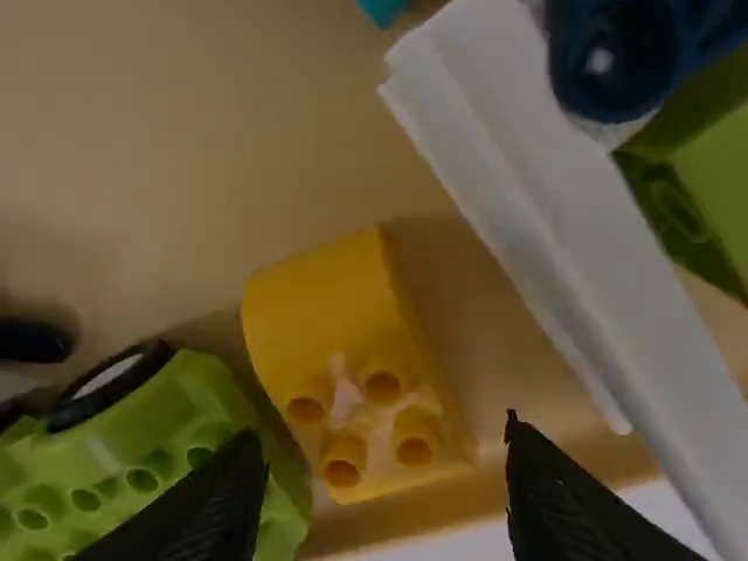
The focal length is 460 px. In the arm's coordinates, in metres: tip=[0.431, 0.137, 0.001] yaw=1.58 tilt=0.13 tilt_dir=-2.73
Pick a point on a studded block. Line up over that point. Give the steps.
Studded block: pixel (351, 364)
Going straight down, the gripper lands at: (386, 446)
Error right in the image ≈ -0.007 m
Error up in the image ≈ 0.019 m
Image right, in the arm's axes = (cos(yaw), sin(yaw)) = (cos(1.58), sin(1.58)) = (-0.009, 1.000)
Image up, in the arm's axes = (-sin(yaw), cos(yaw)) = (-1.000, -0.009)
Move = error right × image right + error up × image up = -0.007 × (-0.009, 1.000) + 0.019 × (-1.000, -0.009) = (-0.019, -0.007) m
New position = tip + move = (0.431, 0.137) + (-0.019, -0.007) = (0.412, 0.130) m
Length of the move = √((-0.019)² + (-0.007)²) = 0.02025 m
Lined up already (within 0.02 m)? 0.02025 ≥ 0.02, so no
